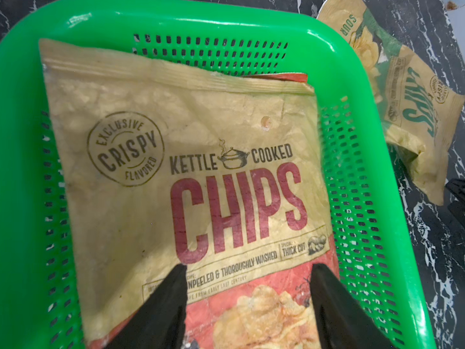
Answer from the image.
### how far forward must the claw go to be level with the red-lettered kraft CHIPS bag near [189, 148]
Measure in metres. Round it. Leave out the unit.
0.08

### If I want the fingers aimed exactly at the red-lettered kraft CHIPS bag, how do I shift them without going forward, in metres? Round it. Leave out the unit. Count right and up as positive.
-0.05, 0.02

### hmm, the basket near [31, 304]... left of my hand or right?
left

### The basket: how far above or below the gripper axis, as the wrist camera sees it, in metres? Round it. Leave out the unit. Use signs: + is up.
-0.02

